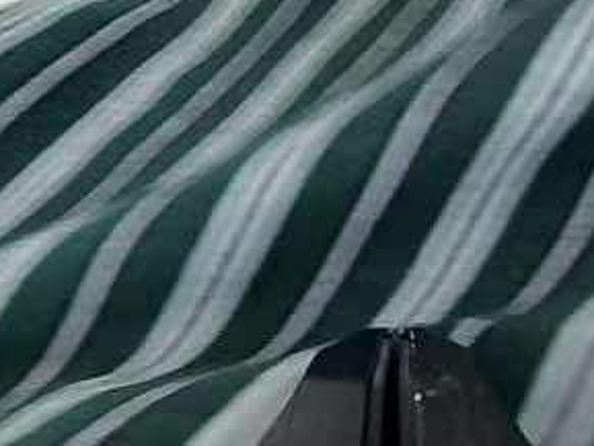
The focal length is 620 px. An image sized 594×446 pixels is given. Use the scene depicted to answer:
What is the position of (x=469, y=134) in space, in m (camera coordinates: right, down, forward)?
(0.031, -0.016, 0.112)

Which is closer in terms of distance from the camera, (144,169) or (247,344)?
(247,344)

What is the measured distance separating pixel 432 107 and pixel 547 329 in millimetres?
47

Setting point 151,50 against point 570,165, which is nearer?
point 570,165

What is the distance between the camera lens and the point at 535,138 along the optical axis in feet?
0.362

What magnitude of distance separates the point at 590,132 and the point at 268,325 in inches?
2.68

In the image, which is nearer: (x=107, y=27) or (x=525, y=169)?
(x=525, y=169)

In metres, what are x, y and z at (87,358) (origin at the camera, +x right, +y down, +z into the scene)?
(-0.037, 0.025, 0.120)

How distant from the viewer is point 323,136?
0.119 m

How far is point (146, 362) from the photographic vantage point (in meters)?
0.118

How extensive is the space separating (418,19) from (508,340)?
0.104 m

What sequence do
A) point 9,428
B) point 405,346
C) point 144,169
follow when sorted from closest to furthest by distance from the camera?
point 405,346 < point 9,428 < point 144,169

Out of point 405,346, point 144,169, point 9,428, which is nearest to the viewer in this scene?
point 405,346

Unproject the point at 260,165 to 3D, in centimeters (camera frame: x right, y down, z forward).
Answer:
(-0.6, -1.0, 12.2)

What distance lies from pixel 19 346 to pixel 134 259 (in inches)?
0.98

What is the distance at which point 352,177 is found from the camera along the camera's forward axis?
11.3 cm

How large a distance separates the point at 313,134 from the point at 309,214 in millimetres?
16

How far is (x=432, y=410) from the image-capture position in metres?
0.065

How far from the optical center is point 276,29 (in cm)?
18.7

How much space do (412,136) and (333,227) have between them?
0.022 meters

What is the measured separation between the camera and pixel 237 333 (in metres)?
0.115

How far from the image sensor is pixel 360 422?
0.215 ft

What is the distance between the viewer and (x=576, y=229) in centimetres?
10.2
